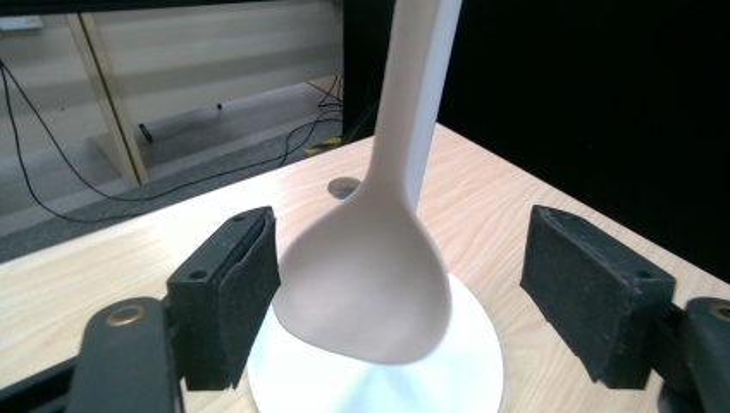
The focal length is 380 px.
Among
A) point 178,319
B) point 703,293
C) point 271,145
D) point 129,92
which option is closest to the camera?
point 178,319

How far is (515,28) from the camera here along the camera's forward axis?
2.963 feet

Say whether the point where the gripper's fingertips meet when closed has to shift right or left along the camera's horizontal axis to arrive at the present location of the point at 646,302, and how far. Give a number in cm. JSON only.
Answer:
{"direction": "right", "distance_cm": 4.0}

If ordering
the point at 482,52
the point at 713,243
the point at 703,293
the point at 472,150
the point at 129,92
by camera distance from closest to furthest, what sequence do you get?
the point at 703,293 → the point at 472,150 → the point at 713,243 → the point at 482,52 → the point at 129,92

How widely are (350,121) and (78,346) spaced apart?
145.2 centimetres

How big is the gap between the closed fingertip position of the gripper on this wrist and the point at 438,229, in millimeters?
331

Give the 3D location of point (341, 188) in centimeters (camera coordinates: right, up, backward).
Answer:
(-3.0, 2.4, -48.2)

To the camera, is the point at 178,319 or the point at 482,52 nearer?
the point at 178,319

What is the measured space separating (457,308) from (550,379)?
92mm

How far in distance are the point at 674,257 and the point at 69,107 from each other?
1562 millimetres

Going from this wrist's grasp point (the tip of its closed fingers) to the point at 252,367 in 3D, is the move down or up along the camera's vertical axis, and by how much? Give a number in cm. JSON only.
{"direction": "down", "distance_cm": 11.5}

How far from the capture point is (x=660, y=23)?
0.706 meters

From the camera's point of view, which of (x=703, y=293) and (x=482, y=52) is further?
(x=482, y=52)

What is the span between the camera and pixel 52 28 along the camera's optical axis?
106.8 cm

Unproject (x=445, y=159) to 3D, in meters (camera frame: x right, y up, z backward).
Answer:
(0.118, 0.071, -0.554)

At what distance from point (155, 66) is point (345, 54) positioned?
688 mm

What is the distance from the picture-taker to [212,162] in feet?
5.418

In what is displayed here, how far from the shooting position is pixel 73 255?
361mm

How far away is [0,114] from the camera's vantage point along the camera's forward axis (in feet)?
3.526

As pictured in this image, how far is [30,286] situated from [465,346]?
38.7cm

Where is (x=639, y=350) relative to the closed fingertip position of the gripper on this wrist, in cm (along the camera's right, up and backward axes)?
(4.1, -1.9, 4.5)

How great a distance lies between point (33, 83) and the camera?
3.610 feet

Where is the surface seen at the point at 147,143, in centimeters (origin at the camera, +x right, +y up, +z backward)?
(-100.0, 29.0, -170.4)

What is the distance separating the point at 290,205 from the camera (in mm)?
445

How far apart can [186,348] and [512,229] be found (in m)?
0.434

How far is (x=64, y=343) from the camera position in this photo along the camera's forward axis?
296 millimetres

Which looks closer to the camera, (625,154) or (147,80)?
(625,154)
